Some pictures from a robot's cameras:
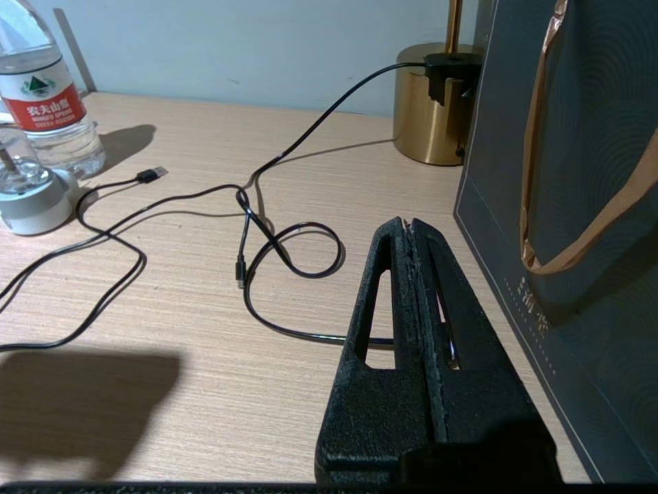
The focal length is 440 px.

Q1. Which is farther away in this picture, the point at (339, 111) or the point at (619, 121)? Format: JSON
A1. {"answer": "point at (339, 111)"}

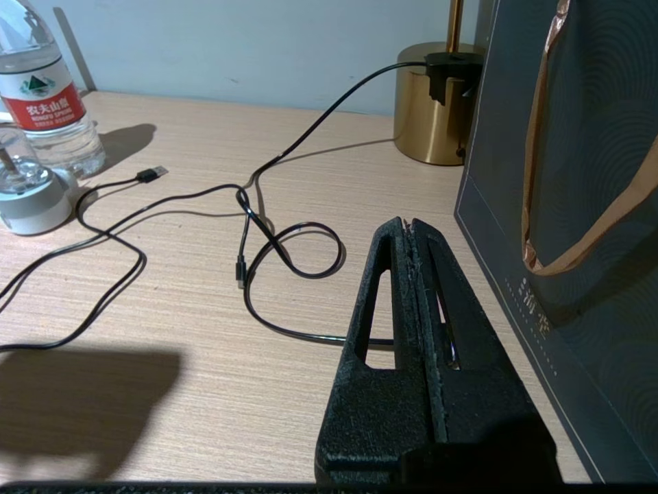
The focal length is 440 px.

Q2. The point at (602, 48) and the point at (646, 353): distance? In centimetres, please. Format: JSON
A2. {"answer_cm": 15.0}

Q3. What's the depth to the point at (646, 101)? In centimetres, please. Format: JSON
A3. {"answer_cm": 18.2}

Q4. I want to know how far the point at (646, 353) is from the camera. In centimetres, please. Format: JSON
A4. {"answer_cm": 20.1}

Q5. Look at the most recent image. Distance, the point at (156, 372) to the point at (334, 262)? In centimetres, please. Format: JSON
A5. {"answer_cm": 16.7}

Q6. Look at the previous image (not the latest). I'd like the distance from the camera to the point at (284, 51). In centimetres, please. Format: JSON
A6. {"answer_cm": 58.3}

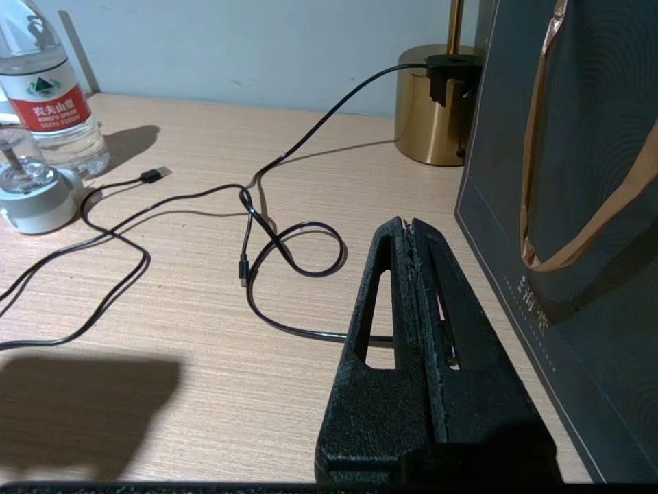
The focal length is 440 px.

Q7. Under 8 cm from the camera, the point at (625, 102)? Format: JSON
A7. {"answer": false}

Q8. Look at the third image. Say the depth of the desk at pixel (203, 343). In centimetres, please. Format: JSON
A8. {"answer_cm": 34.6}

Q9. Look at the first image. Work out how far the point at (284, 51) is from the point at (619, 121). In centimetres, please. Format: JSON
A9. {"answer_cm": 47.3}

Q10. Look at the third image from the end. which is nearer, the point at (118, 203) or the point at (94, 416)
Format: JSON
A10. {"answer": "point at (94, 416)"}

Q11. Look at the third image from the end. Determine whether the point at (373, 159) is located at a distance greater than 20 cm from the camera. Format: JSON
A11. {"answer": true}

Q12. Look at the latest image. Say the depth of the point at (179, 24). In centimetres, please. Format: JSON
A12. {"answer_cm": 59.4}

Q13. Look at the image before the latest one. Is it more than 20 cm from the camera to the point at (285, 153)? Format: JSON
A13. {"answer": true}

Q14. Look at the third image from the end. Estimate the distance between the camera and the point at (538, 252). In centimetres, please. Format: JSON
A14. {"answer_cm": 27.7}

